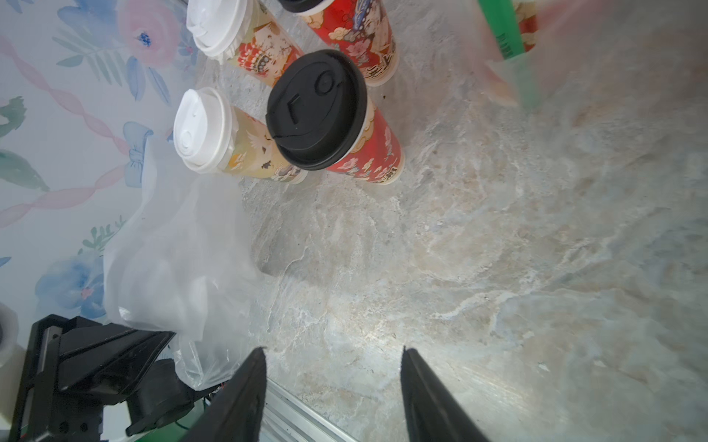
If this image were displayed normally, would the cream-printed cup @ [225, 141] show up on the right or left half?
Left
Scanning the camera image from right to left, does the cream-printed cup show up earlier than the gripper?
No
